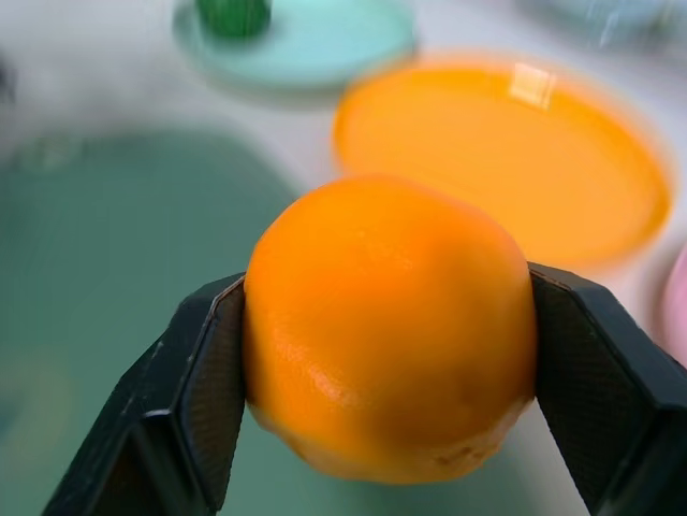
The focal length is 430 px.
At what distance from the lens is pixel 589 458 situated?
0.067m

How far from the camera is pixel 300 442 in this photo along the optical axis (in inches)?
3.01

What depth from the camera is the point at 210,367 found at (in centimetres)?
6.6

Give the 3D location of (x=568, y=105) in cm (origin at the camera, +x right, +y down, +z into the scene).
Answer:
(16.4, -10.8, 29.9)

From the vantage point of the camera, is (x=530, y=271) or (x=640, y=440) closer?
(x=640, y=440)

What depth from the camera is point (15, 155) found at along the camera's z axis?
24.6 cm

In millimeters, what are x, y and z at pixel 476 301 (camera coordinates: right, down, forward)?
(24, 8, 74)

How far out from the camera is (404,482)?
0.076 meters

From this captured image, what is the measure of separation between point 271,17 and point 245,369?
38.4cm

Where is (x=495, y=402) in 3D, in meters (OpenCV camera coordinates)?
(0.027, 0.025, 0.073)

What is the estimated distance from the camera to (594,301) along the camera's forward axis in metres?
0.070

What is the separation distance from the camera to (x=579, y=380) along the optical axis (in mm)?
69

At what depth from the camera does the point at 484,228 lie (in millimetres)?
83

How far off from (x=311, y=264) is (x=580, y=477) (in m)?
0.058

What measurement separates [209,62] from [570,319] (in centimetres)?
33.2

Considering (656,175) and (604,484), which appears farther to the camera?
(656,175)

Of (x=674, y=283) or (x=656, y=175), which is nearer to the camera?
(x=674, y=283)

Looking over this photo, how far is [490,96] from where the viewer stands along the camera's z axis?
1.037 ft

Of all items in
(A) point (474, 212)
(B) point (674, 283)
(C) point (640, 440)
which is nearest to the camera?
(C) point (640, 440)

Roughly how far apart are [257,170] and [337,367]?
200 millimetres

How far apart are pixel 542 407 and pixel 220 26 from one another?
346 millimetres

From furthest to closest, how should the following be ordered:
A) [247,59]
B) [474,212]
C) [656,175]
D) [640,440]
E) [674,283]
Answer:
[247,59]
[656,175]
[674,283]
[474,212]
[640,440]

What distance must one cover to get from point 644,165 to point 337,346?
275 millimetres
